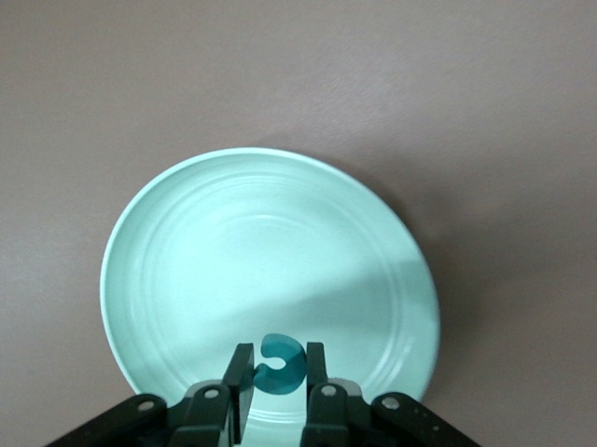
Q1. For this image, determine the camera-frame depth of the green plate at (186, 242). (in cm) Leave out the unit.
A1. 21.6

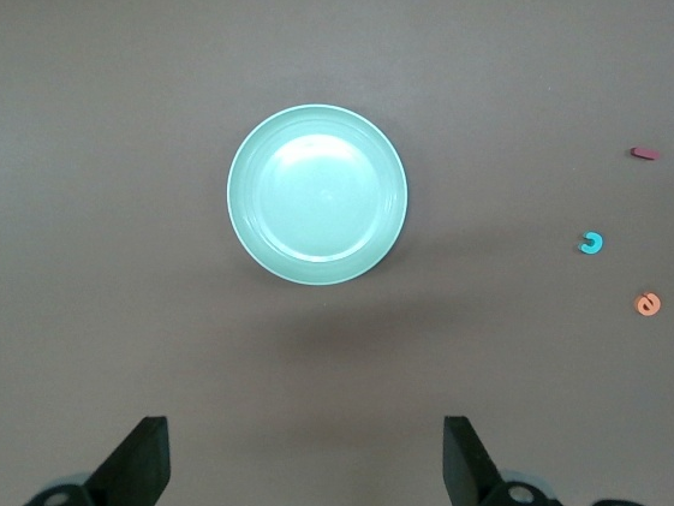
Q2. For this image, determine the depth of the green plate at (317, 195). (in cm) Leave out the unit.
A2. 52.4

